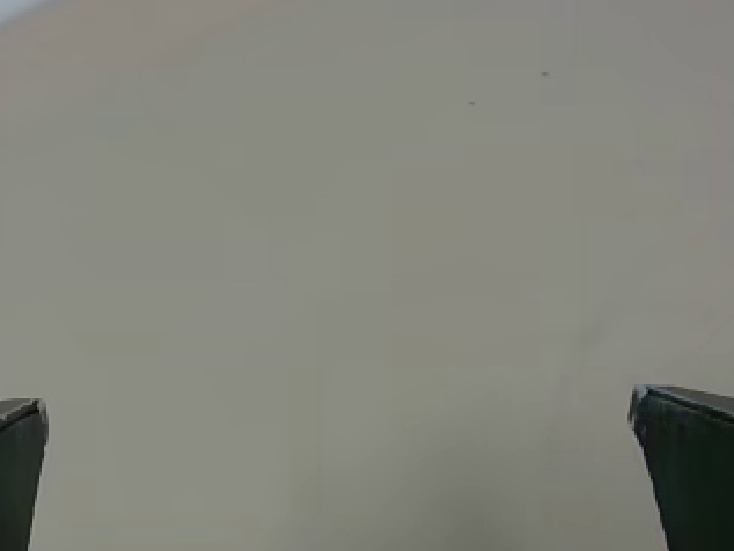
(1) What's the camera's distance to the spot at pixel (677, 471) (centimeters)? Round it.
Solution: 10 cm
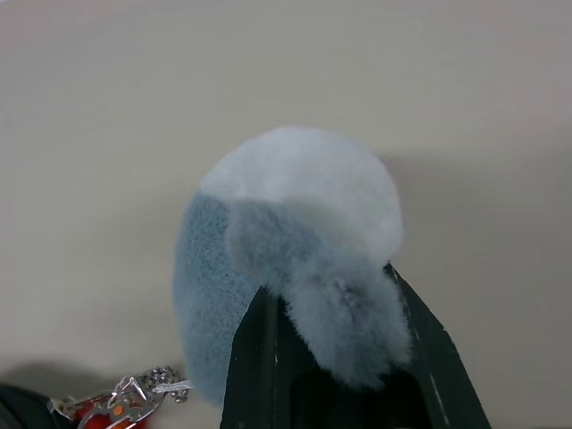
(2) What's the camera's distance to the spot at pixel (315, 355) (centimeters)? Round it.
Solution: 6 cm
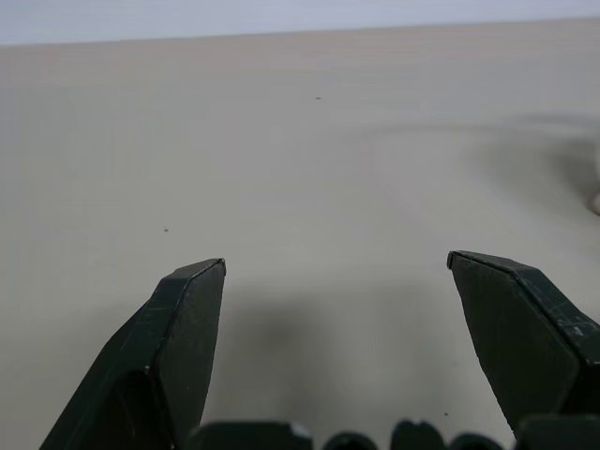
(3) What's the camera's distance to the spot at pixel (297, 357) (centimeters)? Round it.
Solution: 12 cm
